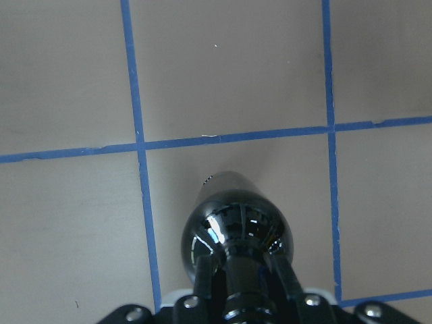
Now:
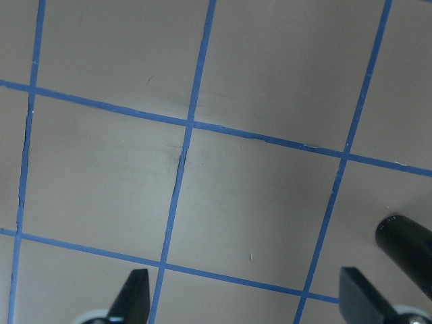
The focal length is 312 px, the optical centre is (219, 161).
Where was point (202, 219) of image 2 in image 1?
[1, 275]
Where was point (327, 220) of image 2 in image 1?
[151, 228]
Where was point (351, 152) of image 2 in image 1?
[146, 140]
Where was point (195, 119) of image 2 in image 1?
out of view
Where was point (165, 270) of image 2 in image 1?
out of view
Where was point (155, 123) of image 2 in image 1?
out of view
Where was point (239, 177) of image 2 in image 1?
[25, 211]
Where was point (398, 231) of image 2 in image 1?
hidden
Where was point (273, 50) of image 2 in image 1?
[7, 50]
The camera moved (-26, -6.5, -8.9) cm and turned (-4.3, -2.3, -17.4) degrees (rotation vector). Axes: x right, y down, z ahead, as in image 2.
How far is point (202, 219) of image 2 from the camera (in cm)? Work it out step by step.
Match in image 1: (1, 275)
Lens distortion: small
With the camera's turn undone = (1, 275) rotated by (4.3, 2.3, 17.4) degrees = (3, 182)
Disparity in x = 3 - 202 = -199 px
Pixels from centre = 3 - 219 = -216 px
Depth = (focal length * move right - pixels from centre * move ahead) / disparity = (312 * (-26) - (-216) * (-8.9)) / (-199) = (-8112 - 1922.4) / (-199) = -10034.4 / (-199) = 50.4 cm
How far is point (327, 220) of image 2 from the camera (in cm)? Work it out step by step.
Match in image 1: (151, 228)
Lens distortion: small
With the camera's turn undone = (151, 228) rotated by (4.3, 2.3, 17.4) degrees = (151, 183)
Disparity in x = 151 - 327 = -176 px
Pixels from centre = 151 - 219 = -68 px
Depth = (focal length * move right - pixels from centre * move ahead) / disparity = (312 * (-26) - (-68) * (-8.9)) / (-176) = (-8112 - 605.2) / (-176) = -8717.2 / (-176) = 49.5 cm
